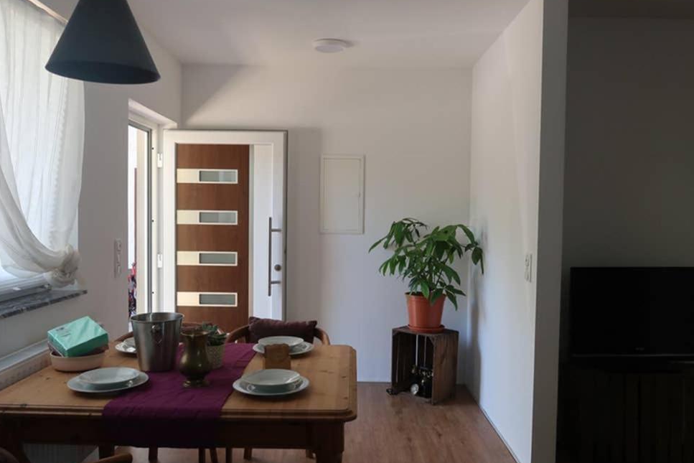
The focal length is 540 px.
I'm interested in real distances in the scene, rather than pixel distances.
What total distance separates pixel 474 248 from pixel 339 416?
7.94ft

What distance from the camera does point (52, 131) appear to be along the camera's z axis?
2.38 m

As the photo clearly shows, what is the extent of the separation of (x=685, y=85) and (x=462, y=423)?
2.44 m

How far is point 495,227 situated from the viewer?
3402mm

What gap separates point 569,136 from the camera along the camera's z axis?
3190 millimetres

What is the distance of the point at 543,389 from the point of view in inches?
102

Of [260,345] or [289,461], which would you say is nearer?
[260,345]

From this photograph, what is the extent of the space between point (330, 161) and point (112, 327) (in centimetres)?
199

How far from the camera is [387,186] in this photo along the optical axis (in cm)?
416

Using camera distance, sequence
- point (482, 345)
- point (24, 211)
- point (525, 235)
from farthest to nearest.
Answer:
point (482, 345) → point (525, 235) → point (24, 211)

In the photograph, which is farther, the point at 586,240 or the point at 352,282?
the point at 352,282

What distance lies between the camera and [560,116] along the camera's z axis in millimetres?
2465

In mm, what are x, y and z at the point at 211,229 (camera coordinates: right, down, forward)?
(-1030, -16, 4131)

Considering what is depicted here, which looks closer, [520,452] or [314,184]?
[520,452]

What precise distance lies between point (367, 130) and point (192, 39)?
111 inches

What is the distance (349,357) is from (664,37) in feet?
8.63

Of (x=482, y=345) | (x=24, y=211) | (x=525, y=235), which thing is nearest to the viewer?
(x=24, y=211)

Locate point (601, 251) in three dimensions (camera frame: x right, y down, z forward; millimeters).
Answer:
(1511, 120, 3209)

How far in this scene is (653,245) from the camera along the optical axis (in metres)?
3.21

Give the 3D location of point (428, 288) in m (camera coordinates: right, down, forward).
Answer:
(0.56, 0.39, 3.71)

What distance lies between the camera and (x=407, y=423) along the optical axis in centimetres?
339

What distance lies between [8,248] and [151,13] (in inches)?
64.7

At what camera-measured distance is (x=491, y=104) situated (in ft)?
11.5
